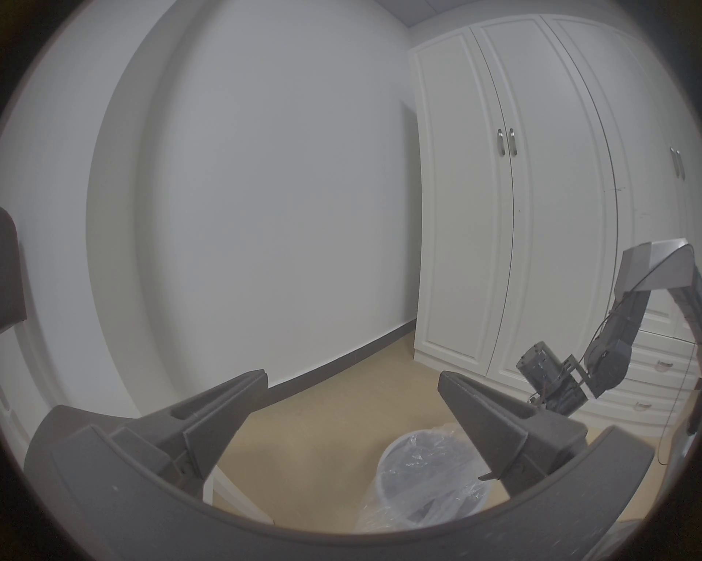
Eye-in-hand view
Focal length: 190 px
Let me know the depth of the spot at pixel (342, 314). Use m. Answer in JSON.
=> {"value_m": 0.876}
Depth order question: does the spot at pixel (478, 366) come after the spot at pixel (203, 361) going away from the camera? Answer in JSON.
=> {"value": true}
Which one is more in the foreground, the spot at pixel (199, 255) or the spot at pixel (271, 279)? Answer in JSON.
=> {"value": "spot at pixel (199, 255)"}
What depth would a depth sensor at the camera report for the spot at pixel (192, 160)? Use m. Answer in JSON.
=> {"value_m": 0.399}
How far is the spot at pixel (271, 279) from the spot at pixel (342, 314)? Use m. Answer in JSON.
=> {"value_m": 0.375}
Distance between the spot at pixel (422, 318) and the spot at pixel (192, 160) please
Use m. Answer in JSON.
=> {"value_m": 1.107}
For this image, is the spot at pixel (422, 318) less than 0.42 meters away from the camera? Answer in JSON.
=> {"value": false}
